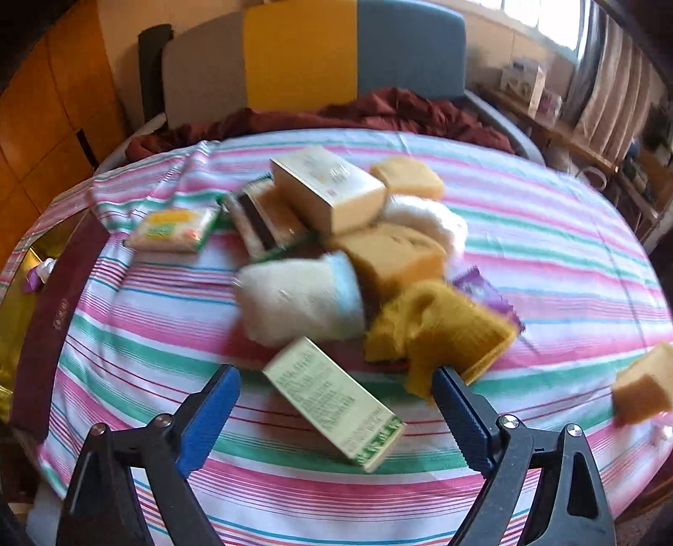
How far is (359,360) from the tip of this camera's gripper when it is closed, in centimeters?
3.3

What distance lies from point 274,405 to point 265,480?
1.86 inches

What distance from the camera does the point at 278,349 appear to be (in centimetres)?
16.2

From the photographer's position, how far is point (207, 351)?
0.525 ft

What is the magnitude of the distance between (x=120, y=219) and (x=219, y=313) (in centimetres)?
24.6

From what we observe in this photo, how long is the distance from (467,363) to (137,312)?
0.241 m

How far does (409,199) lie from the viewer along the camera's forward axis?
7.73 inches

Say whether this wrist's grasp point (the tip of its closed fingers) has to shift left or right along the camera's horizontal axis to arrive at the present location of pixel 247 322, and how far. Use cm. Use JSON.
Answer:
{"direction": "left", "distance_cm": 5.2}

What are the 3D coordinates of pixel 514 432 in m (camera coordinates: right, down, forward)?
(0.057, 0.044, 0.058)

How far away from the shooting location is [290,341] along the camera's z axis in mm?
141

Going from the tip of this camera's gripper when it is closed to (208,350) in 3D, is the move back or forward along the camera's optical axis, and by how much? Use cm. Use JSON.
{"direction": "forward", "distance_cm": 3.1}

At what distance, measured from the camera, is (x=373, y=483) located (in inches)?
4.56

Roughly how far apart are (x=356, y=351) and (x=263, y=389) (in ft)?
0.208

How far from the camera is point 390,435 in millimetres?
106

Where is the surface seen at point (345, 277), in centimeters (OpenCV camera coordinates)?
(0.6, -1.0, 14.8)

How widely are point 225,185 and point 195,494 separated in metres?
0.300

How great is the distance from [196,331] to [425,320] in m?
0.152

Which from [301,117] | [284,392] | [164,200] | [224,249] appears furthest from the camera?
[301,117]

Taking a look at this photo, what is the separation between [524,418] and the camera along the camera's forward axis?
128 mm

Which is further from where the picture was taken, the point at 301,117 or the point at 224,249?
the point at 301,117

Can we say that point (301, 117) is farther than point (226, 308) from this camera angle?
Yes

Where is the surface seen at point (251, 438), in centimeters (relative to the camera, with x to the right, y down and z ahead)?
(-4.9, 8.5, 13.0)

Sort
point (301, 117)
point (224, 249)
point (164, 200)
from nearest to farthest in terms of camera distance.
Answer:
point (224, 249), point (164, 200), point (301, 117)

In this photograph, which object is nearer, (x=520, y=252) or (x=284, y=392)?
(x=284, y=392)

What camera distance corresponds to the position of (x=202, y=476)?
0.113 m

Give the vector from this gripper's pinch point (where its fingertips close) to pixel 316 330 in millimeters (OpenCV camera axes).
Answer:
(-11, -17, 9)

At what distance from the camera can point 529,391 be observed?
13.8 centimetres
